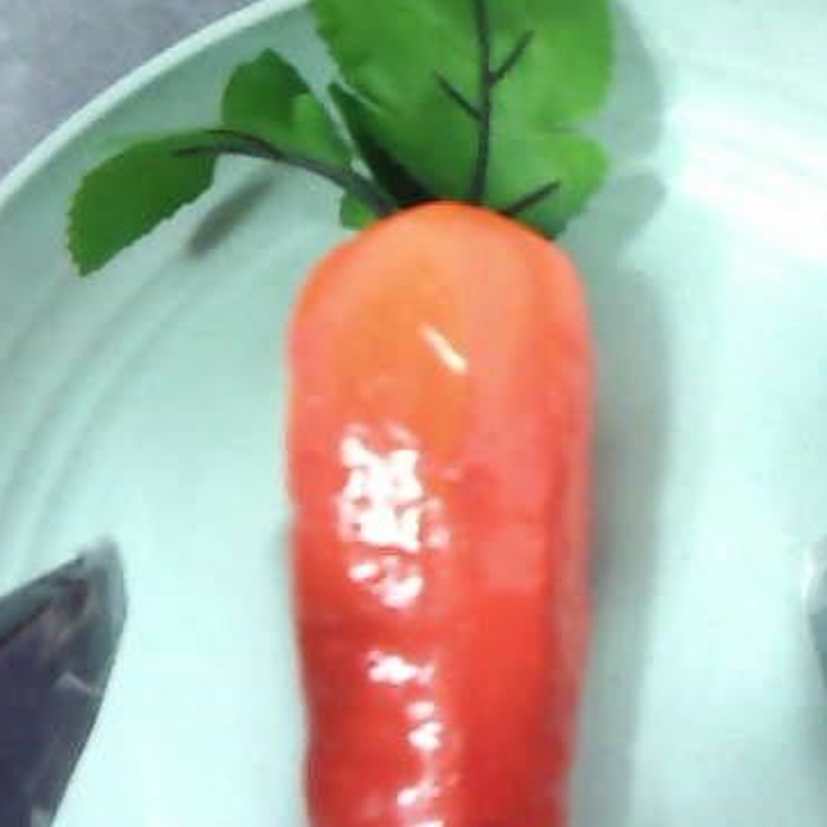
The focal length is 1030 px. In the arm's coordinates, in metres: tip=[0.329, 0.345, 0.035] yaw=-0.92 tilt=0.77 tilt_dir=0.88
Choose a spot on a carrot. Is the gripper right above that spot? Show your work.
Carrot: at (439, 515)
Spot straight below the gripper: (469, 572)
Offset right in the image ≈ 0.000 m
Offset up in the image ≈ 0.002 m
Image right, in the arm's axes = (cos(yaw), sin(yaw)) = (cos(-0.92), sin(-0.92)) = (0.606, -0.796)
Image up, in the arm's axes = (-sin(yaw), cos(yaw)) = (0.796, 0.606)
Move = offset right × image right + offset up × image up = 0.000 × (0.606, -0.796) + 0.002 × (0.796, 0.606) = (0.002, 0.001) m
New position = tip + move = (0.329, 0.345) + (0.002, 0.001) = (0.331, 0.346) m
Distance to move = √(0.002² + 0.001²) = 0.002 m
Lined up (within 0.02 m)? 0.002 < 0.02, so yes
